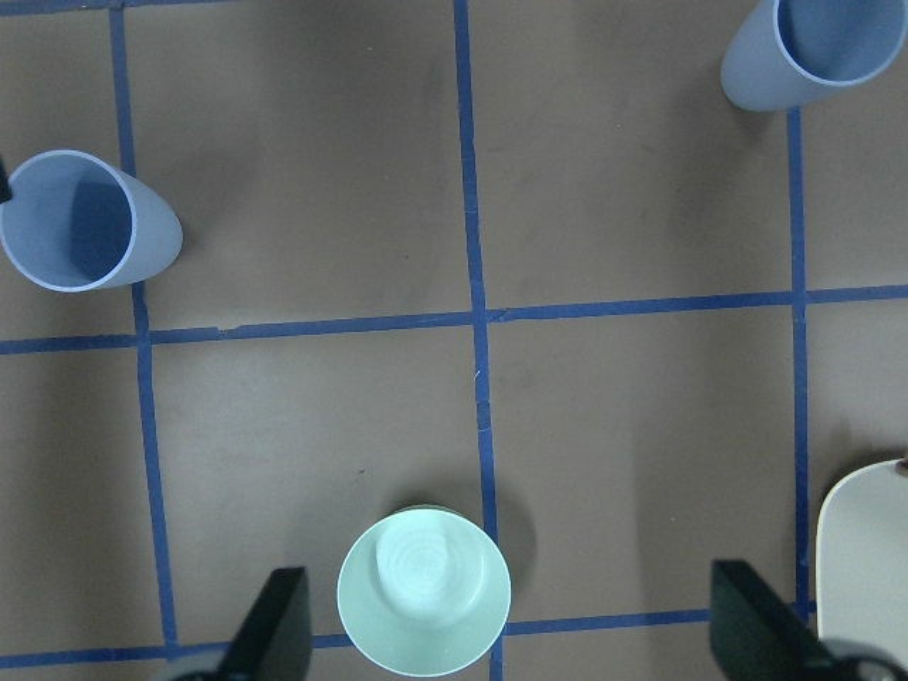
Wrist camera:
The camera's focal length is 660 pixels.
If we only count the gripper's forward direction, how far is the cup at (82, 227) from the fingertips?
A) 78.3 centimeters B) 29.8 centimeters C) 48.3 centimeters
B
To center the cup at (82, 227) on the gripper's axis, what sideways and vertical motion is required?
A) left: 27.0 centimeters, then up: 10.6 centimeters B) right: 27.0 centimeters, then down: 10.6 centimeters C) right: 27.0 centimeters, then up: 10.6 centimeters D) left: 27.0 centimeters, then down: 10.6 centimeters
A
